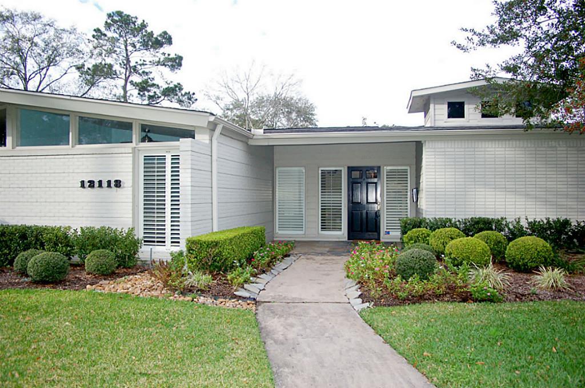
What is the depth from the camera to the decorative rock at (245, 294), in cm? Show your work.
Opposite edges: (235, 291), (254, 298)
Physical size across the line of sight ≈ 26.1 cm
Apparent size = √((254 − 235)² + (298 − 291)²) = 20 px
Focal length ≈ 440 px
Depth = focal length × physical size / apparent size = 440 × 26.1 / 20 = 574.2 cm
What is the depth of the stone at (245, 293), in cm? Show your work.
Opposite edges: (236, 291), (253, 298)
Physical size across the line of sight ≈ 25.1 cm
Apparent size = √((253 − 236)² + (298 − 291)²) = 18 px
Depth = focal length × physical size / apparent size = 440 × 25.1 / 18 = 613.6 cm
